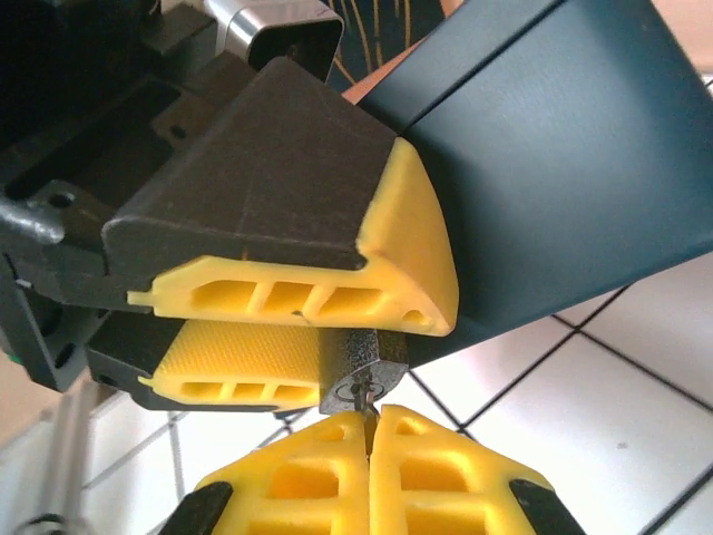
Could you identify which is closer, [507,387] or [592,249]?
[592,249]

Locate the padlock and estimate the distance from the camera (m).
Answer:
(359, 367), 0.096 m

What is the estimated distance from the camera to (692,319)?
255 mm

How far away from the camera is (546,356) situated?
28.4 centimetres

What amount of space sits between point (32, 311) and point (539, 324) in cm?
29.1

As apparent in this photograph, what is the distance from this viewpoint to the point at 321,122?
8.5cm

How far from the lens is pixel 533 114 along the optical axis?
0.084m

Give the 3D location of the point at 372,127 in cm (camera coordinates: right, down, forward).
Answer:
(0.3, -2.9, 9.0)

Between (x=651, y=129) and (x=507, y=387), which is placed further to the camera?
(x=507, y=387)

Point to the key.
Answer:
[365, 400]

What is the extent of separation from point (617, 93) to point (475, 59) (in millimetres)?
28

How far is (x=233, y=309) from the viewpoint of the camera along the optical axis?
77 millimetres

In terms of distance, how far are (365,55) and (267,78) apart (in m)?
0.502

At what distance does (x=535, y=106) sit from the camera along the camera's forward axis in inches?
3.29

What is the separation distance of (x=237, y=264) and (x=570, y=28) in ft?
0.230

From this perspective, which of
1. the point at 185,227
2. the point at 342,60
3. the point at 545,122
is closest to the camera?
the point at 185,227

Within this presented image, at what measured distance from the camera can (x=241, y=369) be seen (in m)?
0.105

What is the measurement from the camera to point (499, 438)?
25.9cm

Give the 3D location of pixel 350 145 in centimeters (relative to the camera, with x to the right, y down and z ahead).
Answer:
(-0.1, -2.4, 8.4)
